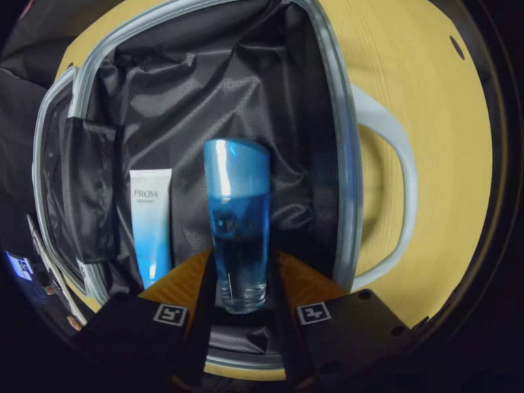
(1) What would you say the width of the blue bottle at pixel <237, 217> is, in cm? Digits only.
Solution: 3.4
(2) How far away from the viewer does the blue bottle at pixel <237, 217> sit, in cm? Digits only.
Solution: 12.1
